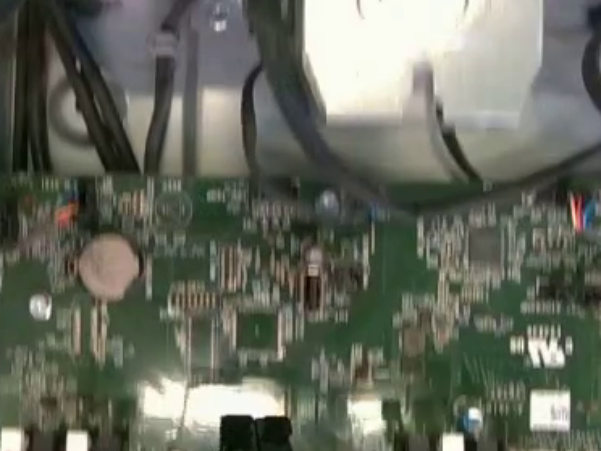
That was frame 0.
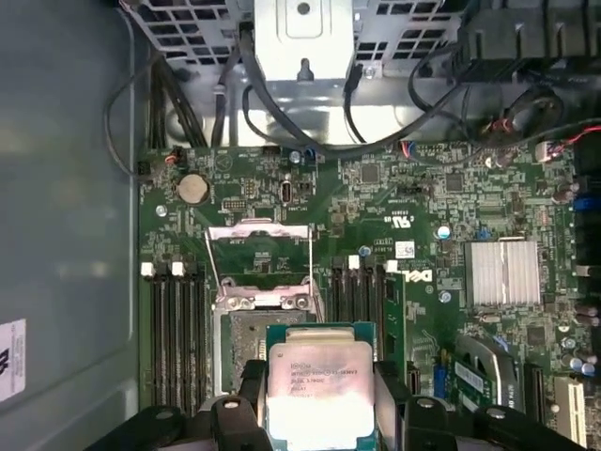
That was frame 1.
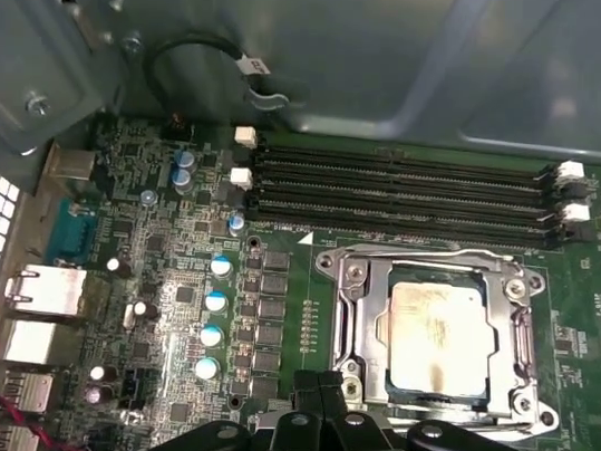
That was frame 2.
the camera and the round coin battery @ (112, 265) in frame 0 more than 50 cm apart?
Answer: No
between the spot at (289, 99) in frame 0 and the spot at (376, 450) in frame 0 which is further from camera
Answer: spot at (376, 450) in frame 0
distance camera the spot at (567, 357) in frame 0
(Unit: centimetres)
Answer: 22
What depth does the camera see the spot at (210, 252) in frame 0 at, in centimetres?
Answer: 21
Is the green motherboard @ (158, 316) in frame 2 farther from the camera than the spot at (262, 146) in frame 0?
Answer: No
